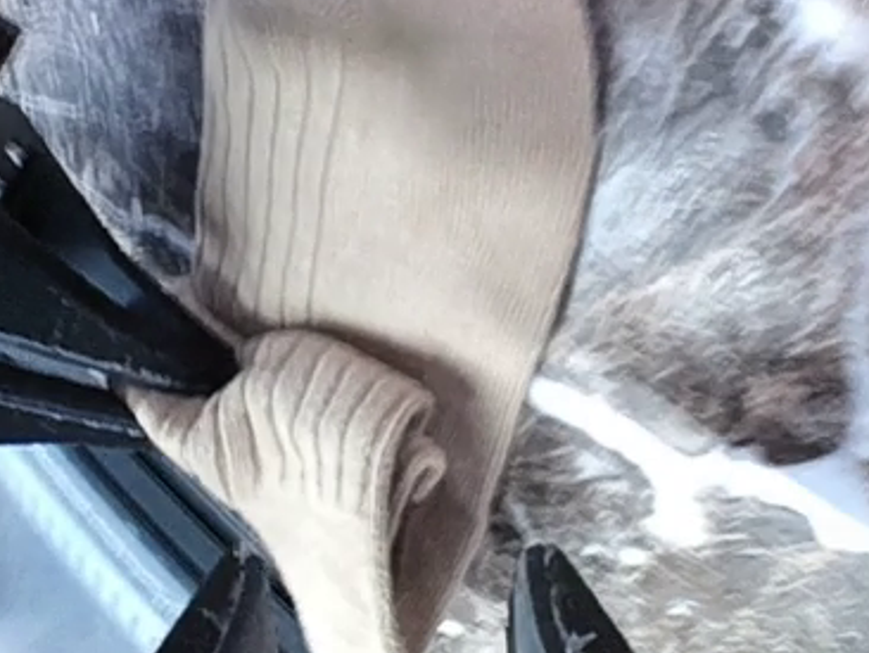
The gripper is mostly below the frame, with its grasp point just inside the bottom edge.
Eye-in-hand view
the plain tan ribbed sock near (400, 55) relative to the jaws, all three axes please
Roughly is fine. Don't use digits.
Zero centimetres right, six centimetres up and five centimetres forward
